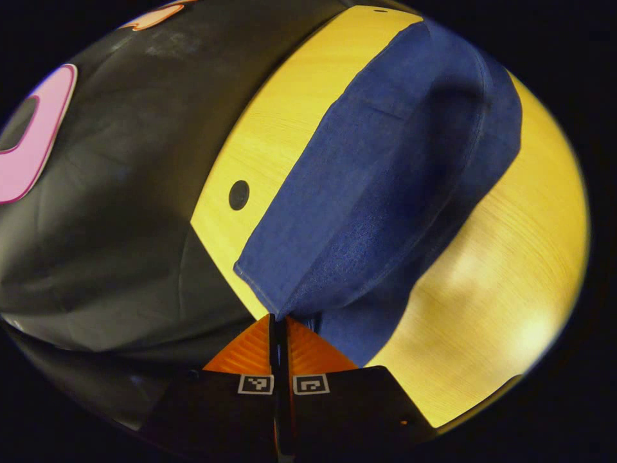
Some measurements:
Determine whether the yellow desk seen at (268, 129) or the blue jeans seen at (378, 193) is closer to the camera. The blue jeans
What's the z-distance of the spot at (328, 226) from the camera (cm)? 22 centimeters
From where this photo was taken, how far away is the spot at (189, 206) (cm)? 41 centimeters
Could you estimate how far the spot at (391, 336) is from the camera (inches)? 7 inches
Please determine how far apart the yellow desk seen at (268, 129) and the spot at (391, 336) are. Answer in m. 0.37 meters
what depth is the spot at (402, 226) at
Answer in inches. 7 inches
